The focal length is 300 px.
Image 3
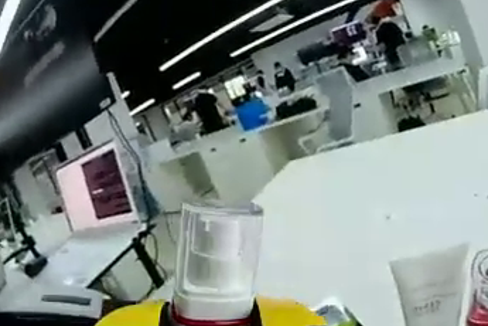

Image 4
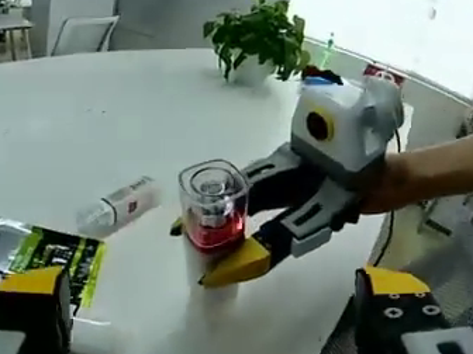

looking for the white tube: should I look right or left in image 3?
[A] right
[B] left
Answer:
A
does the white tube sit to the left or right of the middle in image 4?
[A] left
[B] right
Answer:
A
